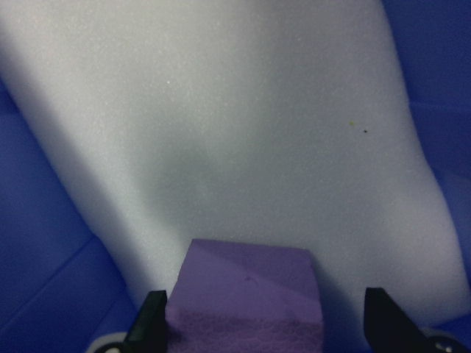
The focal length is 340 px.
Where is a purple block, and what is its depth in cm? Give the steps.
Location: (247, 294)
Edges: (171, 296), (319, 296)
Size in pixels = 319 - 171 = 148 px
Actual size ≈ 5.7 cm
Depth = focal length × actual size / size in pixels = 340 × 5.7 / 148 = 13.1 cm
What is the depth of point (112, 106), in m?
0.16
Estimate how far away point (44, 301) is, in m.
0.14
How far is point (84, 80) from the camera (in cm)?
15.9
